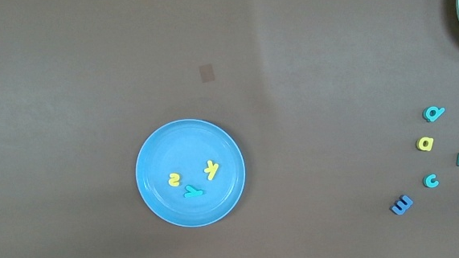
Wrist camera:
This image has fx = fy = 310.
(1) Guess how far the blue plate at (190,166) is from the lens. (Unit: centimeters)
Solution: 57.8
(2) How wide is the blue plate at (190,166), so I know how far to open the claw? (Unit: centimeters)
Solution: 19.6
